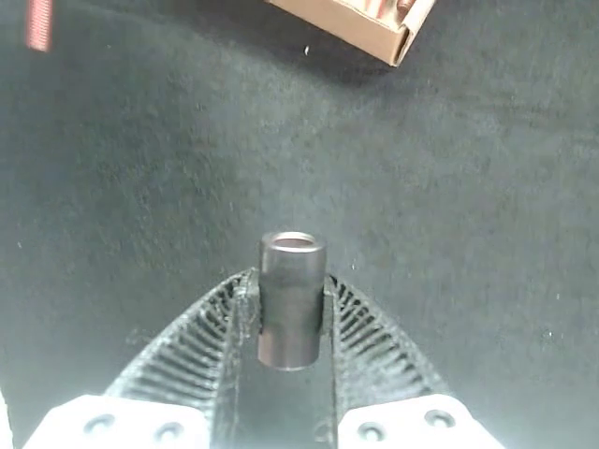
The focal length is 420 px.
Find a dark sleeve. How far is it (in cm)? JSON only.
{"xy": [291, 299], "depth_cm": 11.9}
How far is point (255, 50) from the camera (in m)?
0.246
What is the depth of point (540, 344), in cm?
21.9
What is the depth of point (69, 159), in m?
0.250
